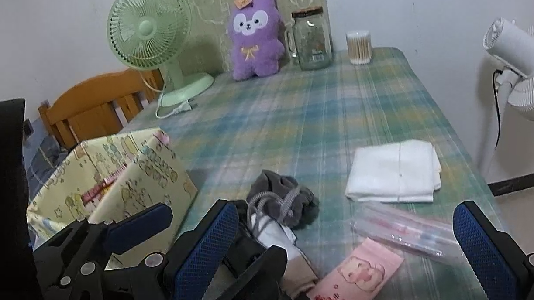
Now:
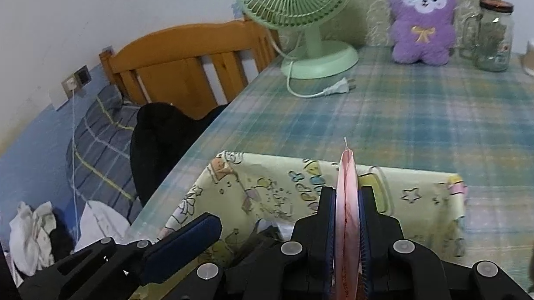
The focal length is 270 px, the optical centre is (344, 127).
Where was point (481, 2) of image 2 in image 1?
[293, 12]
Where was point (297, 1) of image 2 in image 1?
[149, 46]
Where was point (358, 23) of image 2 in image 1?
[215, 55]
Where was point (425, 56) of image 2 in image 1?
[255, 69]
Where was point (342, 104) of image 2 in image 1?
[183, 118]
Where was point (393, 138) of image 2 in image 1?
[202, 133]
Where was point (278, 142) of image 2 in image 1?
hidden
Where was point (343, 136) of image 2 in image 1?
[173, 138]
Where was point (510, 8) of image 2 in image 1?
[318, 10]
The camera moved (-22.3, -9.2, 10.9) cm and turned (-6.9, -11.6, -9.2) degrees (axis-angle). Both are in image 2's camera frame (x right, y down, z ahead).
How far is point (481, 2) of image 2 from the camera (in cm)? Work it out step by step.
Same point in image 1: (293, 12)
Lens distortion: too large to triangulate
Depth by eye ≈ 43.3 cm
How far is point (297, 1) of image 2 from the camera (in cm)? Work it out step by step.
Same point in image 1: (149, 46)
Lens distortion: too large to triangulate
Depth by eye ≈ 40.8 cm
